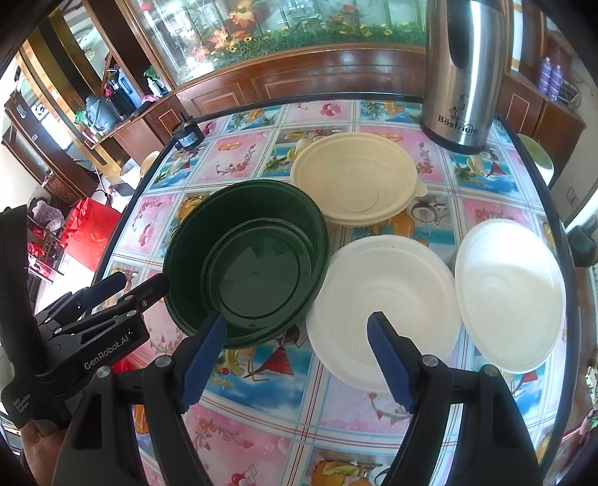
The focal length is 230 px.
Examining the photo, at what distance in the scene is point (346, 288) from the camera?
202 mm

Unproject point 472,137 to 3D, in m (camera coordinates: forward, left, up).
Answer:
(0.234, -0.260, 0.171)

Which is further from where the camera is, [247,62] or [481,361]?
[247,62]

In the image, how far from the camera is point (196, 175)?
1.242 feet

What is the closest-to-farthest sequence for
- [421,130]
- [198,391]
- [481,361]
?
[198,391] → [481,361] → [421,130]

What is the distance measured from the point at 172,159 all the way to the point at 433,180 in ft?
1.720

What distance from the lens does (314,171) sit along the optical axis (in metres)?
0.275

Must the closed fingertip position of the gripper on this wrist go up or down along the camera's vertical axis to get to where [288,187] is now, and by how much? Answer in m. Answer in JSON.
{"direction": "up", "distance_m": 0.102}

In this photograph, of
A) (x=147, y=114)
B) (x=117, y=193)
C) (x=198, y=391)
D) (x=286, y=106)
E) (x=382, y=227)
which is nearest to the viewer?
(x=198, y=391)

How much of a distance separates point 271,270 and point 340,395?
149mm

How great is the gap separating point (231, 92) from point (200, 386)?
132.1 centimetres

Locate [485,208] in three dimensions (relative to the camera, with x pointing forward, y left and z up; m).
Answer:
(0.221, -0.245, 0.058)

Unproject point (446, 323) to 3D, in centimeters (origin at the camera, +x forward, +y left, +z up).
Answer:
(15.3, -12.2, -5.8)

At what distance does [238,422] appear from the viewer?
0.185m

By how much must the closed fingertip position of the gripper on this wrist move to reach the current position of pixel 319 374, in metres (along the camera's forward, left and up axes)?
(0.065, -0.020, -0.077)

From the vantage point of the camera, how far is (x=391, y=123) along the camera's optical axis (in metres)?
0.326

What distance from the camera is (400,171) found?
0.240 m

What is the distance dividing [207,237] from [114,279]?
0.410 feet

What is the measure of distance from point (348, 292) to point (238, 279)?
12.6 cm

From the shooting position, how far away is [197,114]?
3.676 feet

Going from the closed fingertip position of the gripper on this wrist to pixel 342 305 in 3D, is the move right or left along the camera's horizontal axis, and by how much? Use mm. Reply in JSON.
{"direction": "right", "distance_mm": 40}

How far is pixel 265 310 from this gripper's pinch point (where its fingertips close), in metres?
0.111

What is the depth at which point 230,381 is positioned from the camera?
0.680ft

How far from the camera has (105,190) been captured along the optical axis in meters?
2.020

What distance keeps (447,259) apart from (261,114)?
43.7 centimetres

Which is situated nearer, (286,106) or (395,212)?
(395,212)

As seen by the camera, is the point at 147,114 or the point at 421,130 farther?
the point at 147,114
